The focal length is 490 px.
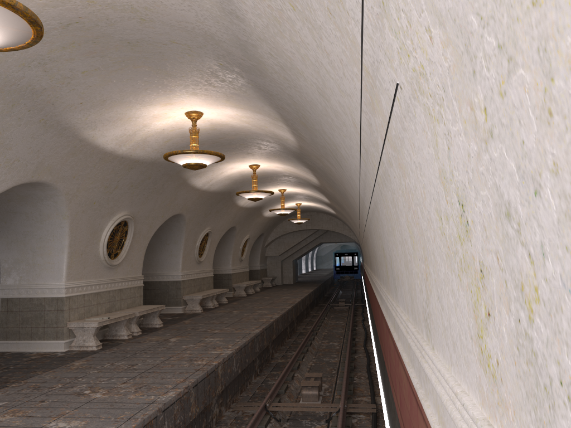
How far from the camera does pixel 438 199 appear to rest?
1174 millimetres

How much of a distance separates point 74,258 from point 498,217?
9628mm

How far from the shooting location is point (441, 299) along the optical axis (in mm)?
1409

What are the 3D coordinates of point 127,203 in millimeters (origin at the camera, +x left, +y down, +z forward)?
(3364, -220, 10561)

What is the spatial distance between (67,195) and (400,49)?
27.4ft

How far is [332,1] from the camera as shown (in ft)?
5.74

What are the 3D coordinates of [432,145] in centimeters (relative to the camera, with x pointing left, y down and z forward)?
(-33, -15, 110)

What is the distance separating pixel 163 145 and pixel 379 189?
23.9 ft

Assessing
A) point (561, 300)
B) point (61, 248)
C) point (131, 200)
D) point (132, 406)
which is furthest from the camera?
point (131, 200)

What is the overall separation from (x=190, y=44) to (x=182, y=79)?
1381 millimetres

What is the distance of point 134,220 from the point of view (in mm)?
11253

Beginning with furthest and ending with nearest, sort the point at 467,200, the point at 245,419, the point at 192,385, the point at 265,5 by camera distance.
the point at 245,419
the point at 192,385
the point at 265,5
the point at 467,200

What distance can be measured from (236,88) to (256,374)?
679 cm

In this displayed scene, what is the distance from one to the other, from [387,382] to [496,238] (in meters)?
7.25

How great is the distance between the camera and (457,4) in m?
0.69

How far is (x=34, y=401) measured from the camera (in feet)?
18.7

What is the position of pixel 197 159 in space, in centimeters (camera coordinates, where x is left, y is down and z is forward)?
(141, -87, 791)

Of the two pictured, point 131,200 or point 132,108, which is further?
point 131,200

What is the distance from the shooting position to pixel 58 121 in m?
6.91

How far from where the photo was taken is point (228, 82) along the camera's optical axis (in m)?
6.33

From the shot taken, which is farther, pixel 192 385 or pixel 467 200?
pixel 192 385

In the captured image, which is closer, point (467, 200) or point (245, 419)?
point (467, 200)

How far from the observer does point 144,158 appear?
31.6 ft
